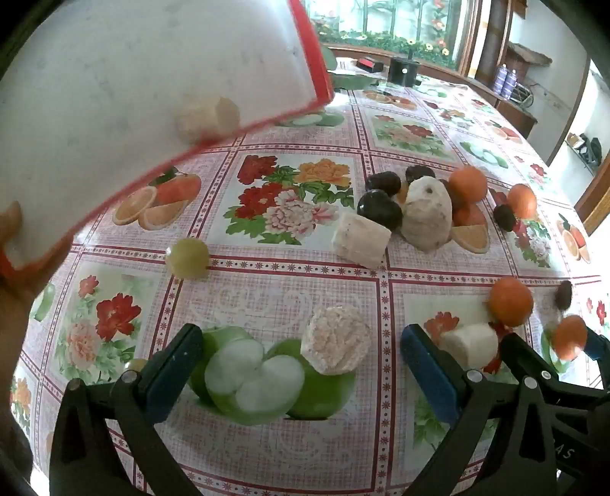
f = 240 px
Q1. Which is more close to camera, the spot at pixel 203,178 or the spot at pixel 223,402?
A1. the spot at pixel 223,402

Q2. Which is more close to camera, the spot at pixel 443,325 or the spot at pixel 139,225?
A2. the spot at pixel 443,325

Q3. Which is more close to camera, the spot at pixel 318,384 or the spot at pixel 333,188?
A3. the spot at pixel 318,384

